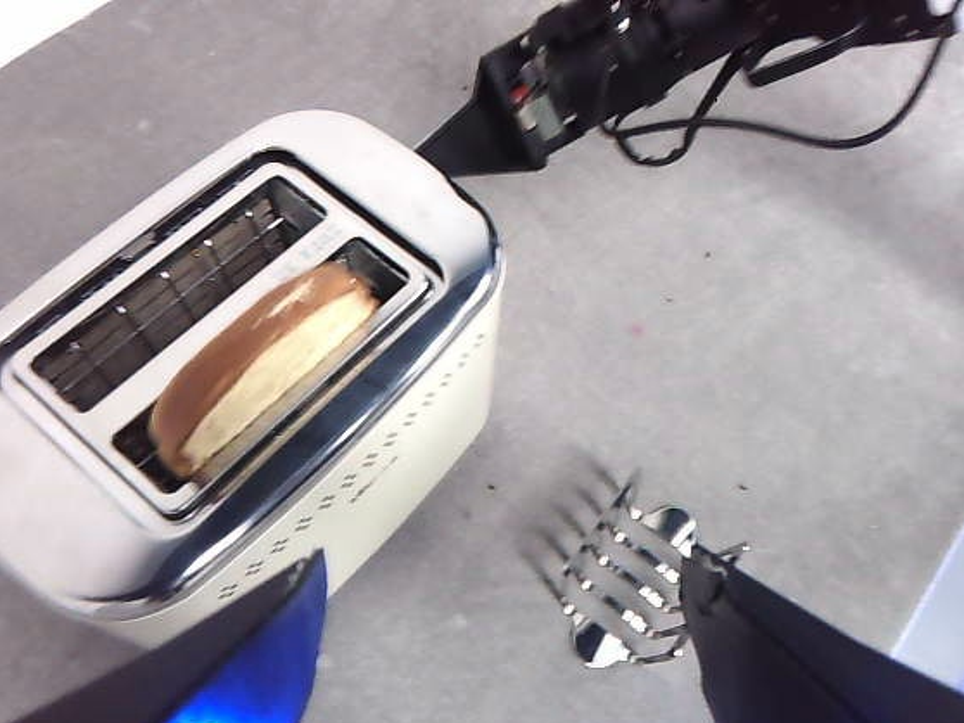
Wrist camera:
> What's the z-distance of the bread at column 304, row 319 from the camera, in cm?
29.6 cm
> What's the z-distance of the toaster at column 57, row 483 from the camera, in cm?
31.3 cm
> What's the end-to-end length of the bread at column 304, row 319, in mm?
99 mm
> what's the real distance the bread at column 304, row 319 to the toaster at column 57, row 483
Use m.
0.121 m
